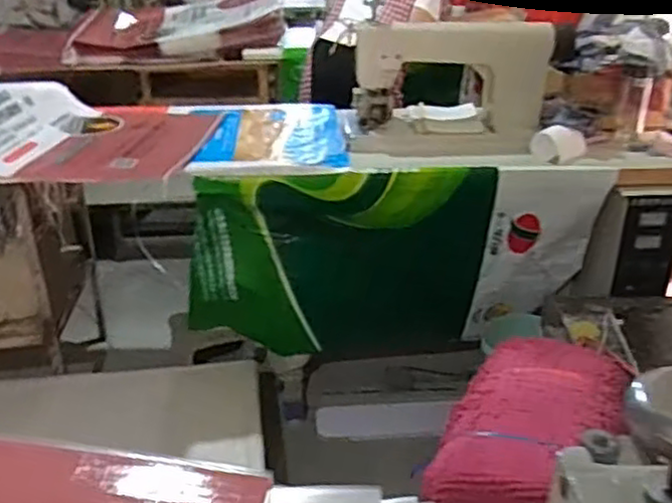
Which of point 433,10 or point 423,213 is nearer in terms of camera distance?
point 423,213

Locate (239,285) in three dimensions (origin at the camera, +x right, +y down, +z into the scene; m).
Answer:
(-0.233, 0.082, 1.735)

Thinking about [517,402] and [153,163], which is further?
[153,163]

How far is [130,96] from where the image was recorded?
2.722 metres

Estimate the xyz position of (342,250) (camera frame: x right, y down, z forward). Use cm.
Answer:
(1.6, -0.1, 175.7)

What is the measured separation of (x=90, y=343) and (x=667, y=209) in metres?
1.579

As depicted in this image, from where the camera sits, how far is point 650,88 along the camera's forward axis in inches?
63.92

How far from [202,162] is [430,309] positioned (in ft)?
2.251

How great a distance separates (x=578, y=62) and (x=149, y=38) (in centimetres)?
160.7

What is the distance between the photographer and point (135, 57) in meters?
2.620

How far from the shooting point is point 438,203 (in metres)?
1.617

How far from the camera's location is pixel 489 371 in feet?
3.915

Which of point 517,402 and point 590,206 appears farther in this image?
point 590,206

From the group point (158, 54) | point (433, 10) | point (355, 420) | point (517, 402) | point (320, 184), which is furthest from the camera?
point (158, 54)

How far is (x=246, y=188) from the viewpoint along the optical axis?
151.0 centimetres

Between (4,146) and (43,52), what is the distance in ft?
4.201

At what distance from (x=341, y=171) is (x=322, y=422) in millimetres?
671

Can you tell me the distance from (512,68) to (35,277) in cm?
118.7

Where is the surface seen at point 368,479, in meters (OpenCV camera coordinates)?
(0.081, 0.568, 1.778)

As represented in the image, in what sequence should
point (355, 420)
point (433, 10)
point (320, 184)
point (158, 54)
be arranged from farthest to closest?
point (158, 54), point (433, 10), point (355, 420), point (320, 184)

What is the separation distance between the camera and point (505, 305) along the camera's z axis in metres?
1.794

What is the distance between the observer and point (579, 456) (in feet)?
1.093

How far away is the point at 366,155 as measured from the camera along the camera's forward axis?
63.17 inches
